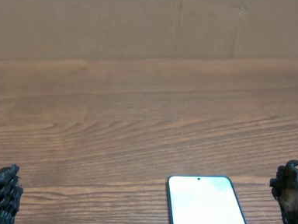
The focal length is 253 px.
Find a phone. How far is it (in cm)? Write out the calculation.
Location: (203, 202)
Edge pixels: (168, 203), (239, 203)
Span in pixels = 239 - 168 = 71 px
Physical span ≈ 7.7 cm
Distance = focal length * physical span / span in pixels = 253 * 7.7 / 71 = 27.4 cm
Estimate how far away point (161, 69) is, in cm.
56.7
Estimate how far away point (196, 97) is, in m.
0.469
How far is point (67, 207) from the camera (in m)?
0.268
